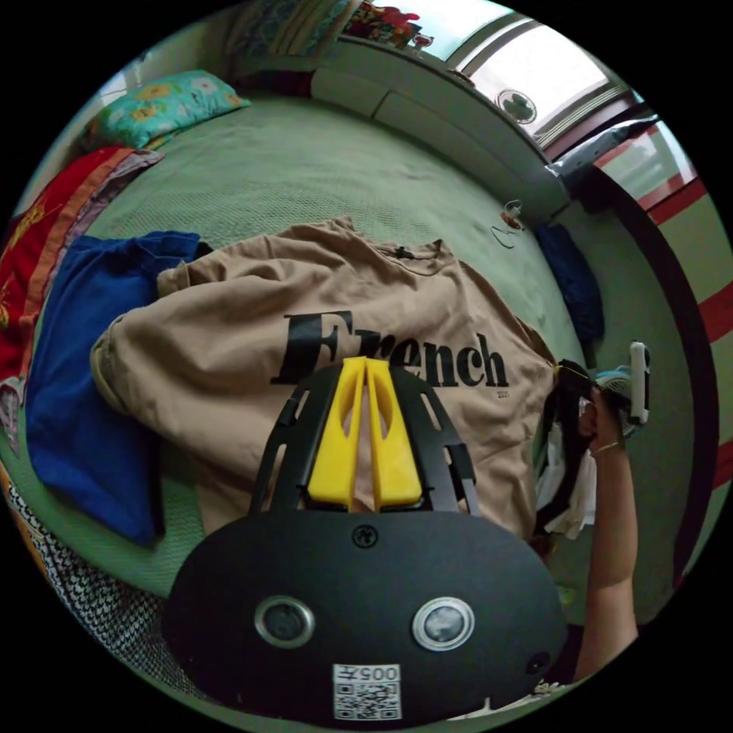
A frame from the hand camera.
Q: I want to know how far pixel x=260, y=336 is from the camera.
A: 0.211 m
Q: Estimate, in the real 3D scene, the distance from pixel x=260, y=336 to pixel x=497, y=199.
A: 1.661 m
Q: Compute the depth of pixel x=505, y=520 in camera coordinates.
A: 0.323 m
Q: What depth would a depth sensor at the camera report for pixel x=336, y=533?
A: 0.046 m
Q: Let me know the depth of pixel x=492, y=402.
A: 0.360 m
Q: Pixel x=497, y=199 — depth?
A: 1.016 m
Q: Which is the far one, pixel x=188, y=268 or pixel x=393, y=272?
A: pixel x=393, y=272
